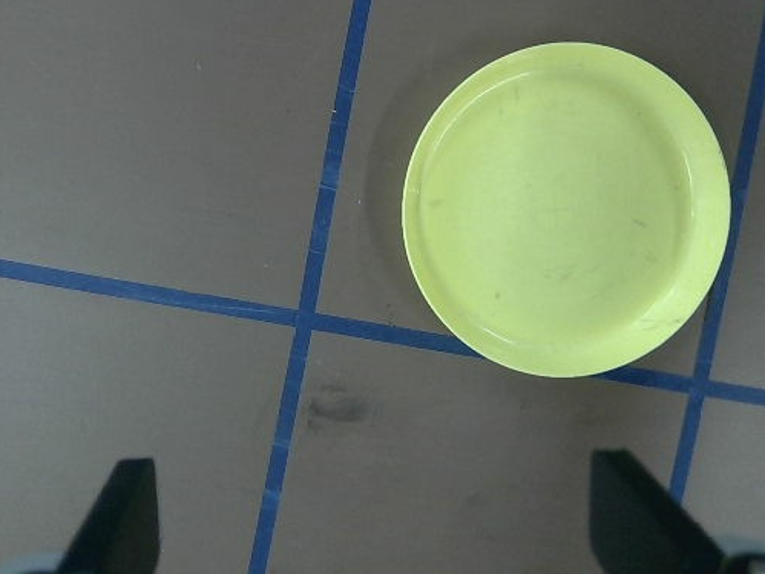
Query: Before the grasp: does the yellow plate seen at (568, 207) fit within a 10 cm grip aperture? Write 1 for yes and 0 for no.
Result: 0
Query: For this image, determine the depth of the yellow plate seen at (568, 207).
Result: 40.4 cm from the camera.
